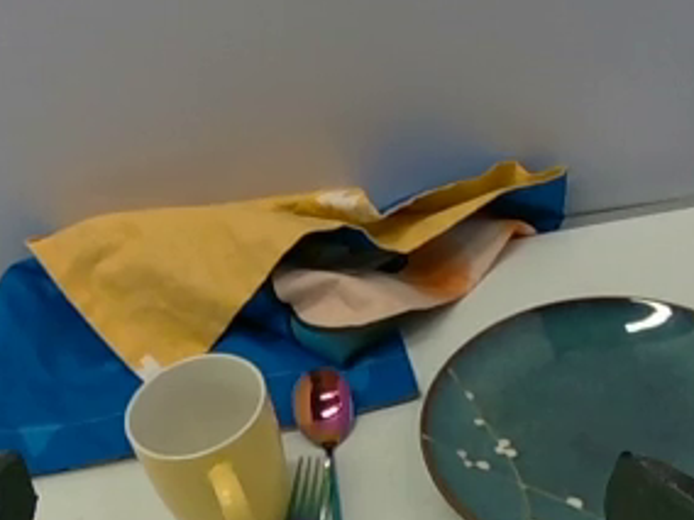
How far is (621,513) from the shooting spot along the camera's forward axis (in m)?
0.140

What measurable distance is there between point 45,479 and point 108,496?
54 millimetres

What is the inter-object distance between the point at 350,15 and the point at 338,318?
209 mm

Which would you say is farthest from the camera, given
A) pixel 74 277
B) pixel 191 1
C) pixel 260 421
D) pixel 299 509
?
pixel 74 277

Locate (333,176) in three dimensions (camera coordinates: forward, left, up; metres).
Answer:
(0.760, 0.011, 0.063)

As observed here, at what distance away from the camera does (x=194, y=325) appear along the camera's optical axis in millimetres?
698

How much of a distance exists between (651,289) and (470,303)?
126 millimetres

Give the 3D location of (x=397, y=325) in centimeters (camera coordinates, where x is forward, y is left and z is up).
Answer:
(69.6, -3.6, -4.8)

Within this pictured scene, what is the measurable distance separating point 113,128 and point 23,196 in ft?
0.325

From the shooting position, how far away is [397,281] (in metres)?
0.706

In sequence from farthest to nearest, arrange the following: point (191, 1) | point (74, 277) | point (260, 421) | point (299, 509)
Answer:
point (74, 277)
point (191, 1)
point (299, 509)
point (260, 421)

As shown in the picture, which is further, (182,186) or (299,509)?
(182,186)

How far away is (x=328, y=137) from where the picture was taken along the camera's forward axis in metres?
0.738

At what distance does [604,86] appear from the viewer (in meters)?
0.725

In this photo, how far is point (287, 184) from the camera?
2.500ft

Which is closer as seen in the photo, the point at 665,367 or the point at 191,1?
the point at 665,367

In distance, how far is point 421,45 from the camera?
697 mm

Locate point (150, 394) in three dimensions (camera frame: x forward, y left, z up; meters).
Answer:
(0.540, 0.112, -0.077)

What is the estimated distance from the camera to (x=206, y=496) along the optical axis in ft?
1.656

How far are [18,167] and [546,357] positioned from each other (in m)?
0.419

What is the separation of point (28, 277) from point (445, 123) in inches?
13.67

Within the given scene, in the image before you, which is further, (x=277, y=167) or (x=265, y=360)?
(x=277, y=167)

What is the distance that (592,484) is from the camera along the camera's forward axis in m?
0.540
